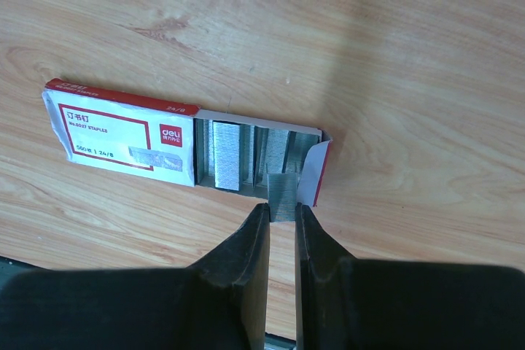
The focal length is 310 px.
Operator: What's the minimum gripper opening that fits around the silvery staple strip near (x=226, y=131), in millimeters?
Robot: 12 mm.
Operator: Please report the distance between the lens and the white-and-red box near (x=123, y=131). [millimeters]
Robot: 139 mm.
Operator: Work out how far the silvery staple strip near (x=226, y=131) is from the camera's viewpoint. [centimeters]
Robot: 13.4 cm.
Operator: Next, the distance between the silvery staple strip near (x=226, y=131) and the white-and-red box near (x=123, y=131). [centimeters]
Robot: 4.7 cm.
